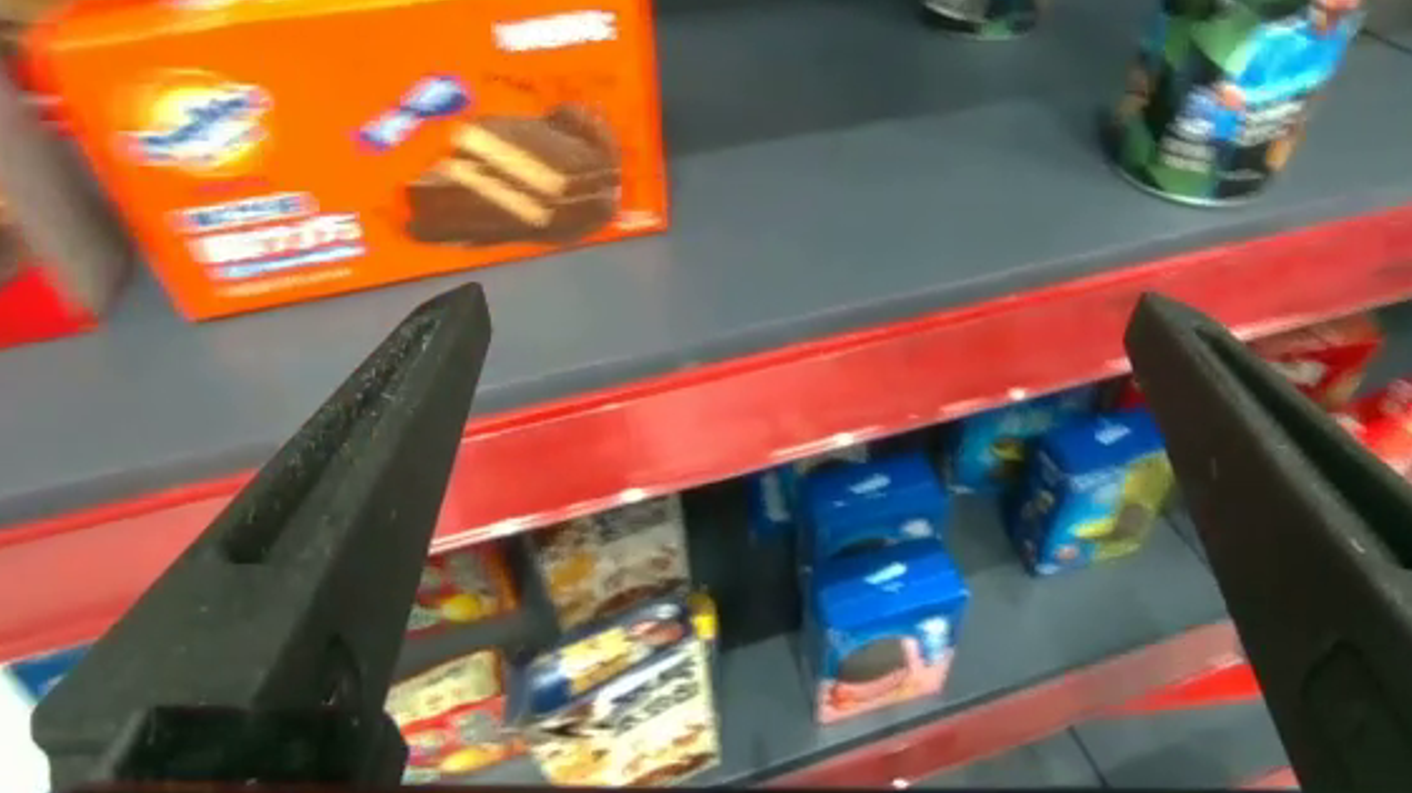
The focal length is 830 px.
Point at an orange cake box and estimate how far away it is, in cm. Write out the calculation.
Location: (353, 129)
Edges: (96, 166), (654, 89)
Apparent size = √((654 - 96)² + (166 - 89)²) = 563 px
Real size ≈ 17.1 cm
Distance = focal length · real size / apparent size = 830 · 17.1 / 563 = 25.2 cm
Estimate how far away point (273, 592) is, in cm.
7.1
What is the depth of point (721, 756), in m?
0.582
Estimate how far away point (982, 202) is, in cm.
34.3
